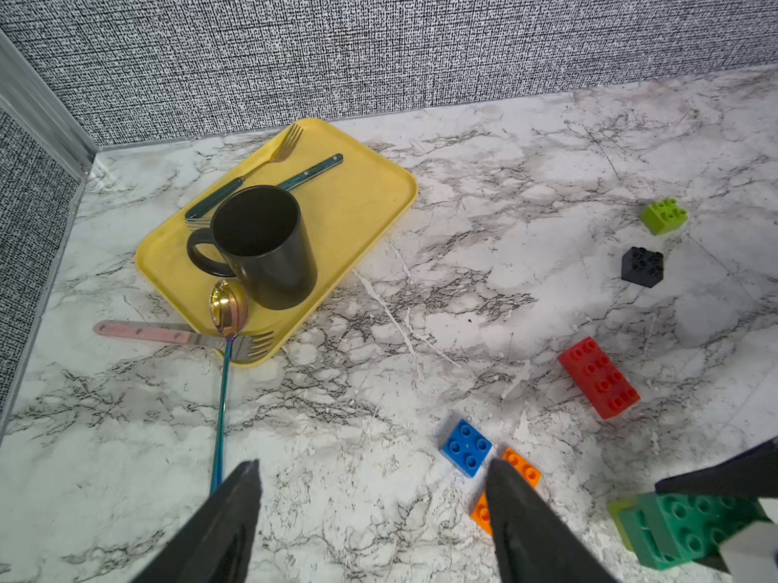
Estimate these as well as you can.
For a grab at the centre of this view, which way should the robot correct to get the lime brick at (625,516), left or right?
right

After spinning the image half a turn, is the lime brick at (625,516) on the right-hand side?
no

